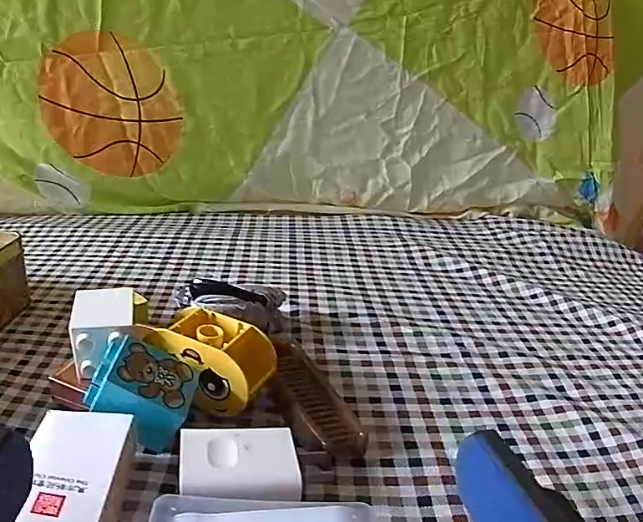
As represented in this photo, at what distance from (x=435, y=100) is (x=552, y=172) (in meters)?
0.179

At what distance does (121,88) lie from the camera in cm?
47.1

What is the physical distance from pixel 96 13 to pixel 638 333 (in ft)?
1.870

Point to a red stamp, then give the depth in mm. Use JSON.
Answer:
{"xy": [47, 506], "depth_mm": 142}

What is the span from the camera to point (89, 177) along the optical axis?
0.506m

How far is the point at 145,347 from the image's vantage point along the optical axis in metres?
0.218

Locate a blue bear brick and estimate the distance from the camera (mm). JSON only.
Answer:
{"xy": [146, 387], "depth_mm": 201}

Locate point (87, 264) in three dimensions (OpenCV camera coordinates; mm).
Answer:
(-201, 2, 410)

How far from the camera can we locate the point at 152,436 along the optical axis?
0.203m

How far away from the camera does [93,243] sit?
1.498 ft

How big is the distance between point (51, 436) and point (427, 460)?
0.166 metres

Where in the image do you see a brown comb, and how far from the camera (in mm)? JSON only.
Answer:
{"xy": [321, 412], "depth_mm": 236}

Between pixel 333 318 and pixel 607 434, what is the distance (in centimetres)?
19.6

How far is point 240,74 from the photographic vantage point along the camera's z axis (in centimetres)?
49.3

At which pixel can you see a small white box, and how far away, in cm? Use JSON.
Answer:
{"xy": [238, 462], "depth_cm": 18.6}

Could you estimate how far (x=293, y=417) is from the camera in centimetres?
23.4

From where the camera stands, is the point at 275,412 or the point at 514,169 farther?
the point at 514,169

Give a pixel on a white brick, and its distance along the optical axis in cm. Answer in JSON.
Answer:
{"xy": [104, 320], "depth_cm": 22.8}

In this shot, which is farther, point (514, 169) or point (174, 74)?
point (514, 169)

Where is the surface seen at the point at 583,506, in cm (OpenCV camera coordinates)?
(12.3, 10.7, 19.1)

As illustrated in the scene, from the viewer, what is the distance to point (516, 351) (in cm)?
32.6

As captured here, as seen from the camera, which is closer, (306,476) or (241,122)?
(306,476)

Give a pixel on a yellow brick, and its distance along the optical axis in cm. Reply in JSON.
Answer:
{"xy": [230, 353], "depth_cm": 22.9}
